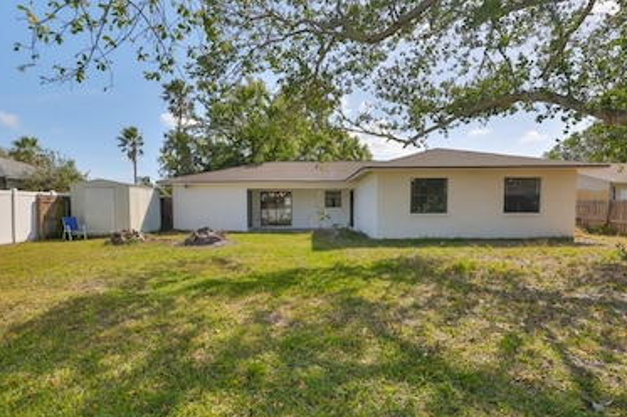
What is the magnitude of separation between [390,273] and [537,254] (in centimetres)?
427

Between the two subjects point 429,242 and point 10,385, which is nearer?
point 10,385

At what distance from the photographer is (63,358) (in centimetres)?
342

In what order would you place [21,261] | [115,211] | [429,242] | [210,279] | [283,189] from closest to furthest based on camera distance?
[210,279] < [21,261] < [429,242] < [115,211] < [283,189]

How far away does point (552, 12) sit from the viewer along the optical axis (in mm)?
7788

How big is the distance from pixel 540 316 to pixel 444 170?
766cm

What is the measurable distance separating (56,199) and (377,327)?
15.0m

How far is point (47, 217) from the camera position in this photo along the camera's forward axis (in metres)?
14.2

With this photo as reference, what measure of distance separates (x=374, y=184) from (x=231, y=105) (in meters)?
6.13

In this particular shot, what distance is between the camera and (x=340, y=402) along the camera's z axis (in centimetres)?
282

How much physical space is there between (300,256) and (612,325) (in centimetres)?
609

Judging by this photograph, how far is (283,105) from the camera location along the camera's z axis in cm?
857

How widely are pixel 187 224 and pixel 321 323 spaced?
45.1ft

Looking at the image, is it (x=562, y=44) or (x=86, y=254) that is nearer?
(x=562, y=44)

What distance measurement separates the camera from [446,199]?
12388 mm

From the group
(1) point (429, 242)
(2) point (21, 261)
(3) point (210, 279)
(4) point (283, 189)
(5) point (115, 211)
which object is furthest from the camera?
(4) point (283, 189)

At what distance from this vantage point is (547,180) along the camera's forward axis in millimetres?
12341

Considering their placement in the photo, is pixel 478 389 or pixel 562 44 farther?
pixel 562 44

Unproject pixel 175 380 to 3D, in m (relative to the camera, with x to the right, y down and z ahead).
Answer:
(-1.15, 1.43, 3.08)

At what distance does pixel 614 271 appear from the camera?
730cm

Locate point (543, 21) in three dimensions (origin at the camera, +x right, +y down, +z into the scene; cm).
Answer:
(451, -368, 813)

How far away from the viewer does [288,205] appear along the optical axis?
1774cm

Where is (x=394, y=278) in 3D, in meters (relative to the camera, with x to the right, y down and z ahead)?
(1.38, 1.25, 6.86)
